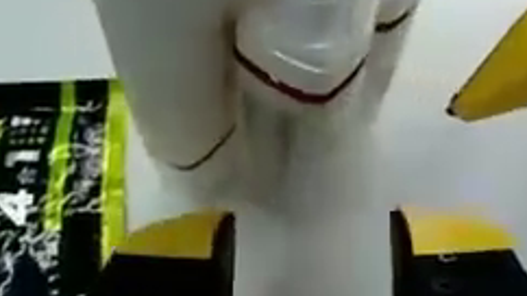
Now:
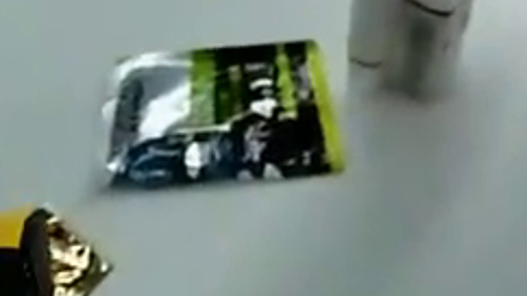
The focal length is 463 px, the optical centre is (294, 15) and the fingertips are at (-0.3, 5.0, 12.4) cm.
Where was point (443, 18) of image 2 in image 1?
[313, 102]
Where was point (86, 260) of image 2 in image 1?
out of view
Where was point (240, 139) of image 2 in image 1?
out of view
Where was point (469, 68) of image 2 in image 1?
[389, 155]
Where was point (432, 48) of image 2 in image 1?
[301, 148]
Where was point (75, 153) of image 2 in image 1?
out of view
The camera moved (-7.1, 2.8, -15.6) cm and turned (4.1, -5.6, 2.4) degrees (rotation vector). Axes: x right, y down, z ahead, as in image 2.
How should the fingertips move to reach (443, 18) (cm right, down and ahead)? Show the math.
Same point in image 1: (313, 102)
Lens distortion: small
Corrected for the turn = (313, 102) rotated by (-4.1, 5.6, -2.4) degrees = (364, 136)
Disparity in y = 136 - 18 = 118 px
Pixels from centre = 136 - 15 = 121 px
Depth = (focal length * move down - pixels from centre * move ahead) / disparity = (463 * 2.8 - 121 * (-15.6)) / 118 = (1296.4 - (-1887.6)) / 118 = 3184 / 118 = 27.0 cm
Right of the camera ~ 9.0 cm
Down from the camera ~ 0.2 cm
Offset = (right, down, depth) - fingertips = (9.0, 0.2, 27.0) - (-0.3, 5.0, 12.4) = (9.3, -4.8, 14.6) cm
Would the fingertips close on that exact spot? no
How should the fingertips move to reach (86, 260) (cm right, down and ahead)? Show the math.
Same point in image 1: out of view, so can't triangulate
Depth by eye ~ 21.9 cm
Right of the camera ~ -12.0 cm
Down from the camera ~ 14.1 cm
Offset = (right, down, depth) - fingertips = (-12.0, 14.1, 21.9) - (-0.3, 5.0, 12.4) = (-11.7, 9.1, 9.5) cm
Would the fingertips close on that exact spot? no
